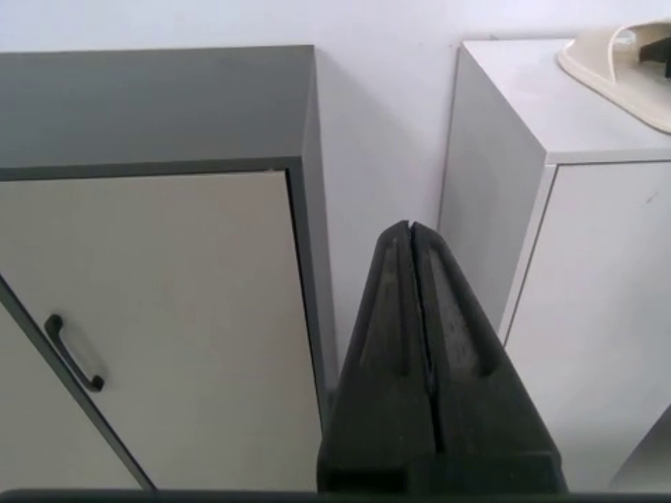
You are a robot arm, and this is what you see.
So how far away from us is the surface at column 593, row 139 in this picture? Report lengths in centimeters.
35.4 cm
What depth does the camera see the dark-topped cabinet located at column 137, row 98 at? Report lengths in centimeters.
46.3 cm
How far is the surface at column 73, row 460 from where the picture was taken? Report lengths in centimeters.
59.8 cm
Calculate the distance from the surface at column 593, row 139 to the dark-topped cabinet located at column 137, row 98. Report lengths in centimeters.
42.0 cm
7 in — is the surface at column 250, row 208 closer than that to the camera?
no
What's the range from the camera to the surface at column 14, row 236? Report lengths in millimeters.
390 mm
